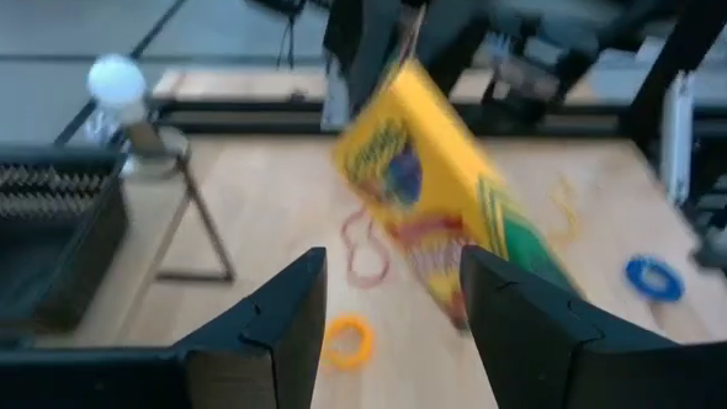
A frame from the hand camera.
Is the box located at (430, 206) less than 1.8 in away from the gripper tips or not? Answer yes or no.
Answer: yes
